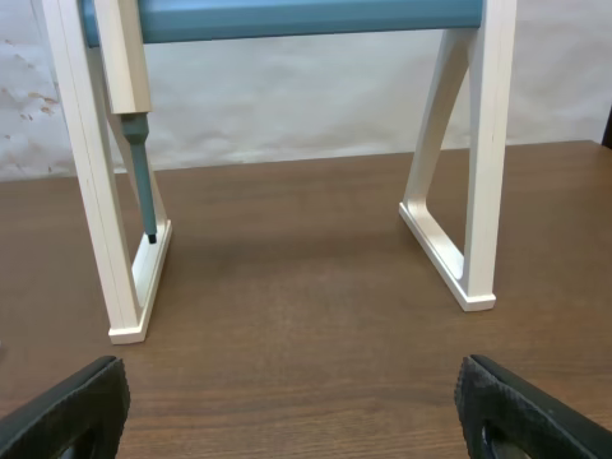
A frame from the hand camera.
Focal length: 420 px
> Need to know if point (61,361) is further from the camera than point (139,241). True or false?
false
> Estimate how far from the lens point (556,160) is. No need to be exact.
617 millimetres or so.
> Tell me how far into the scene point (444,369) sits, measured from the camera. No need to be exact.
Estimated at 303 millimetres.
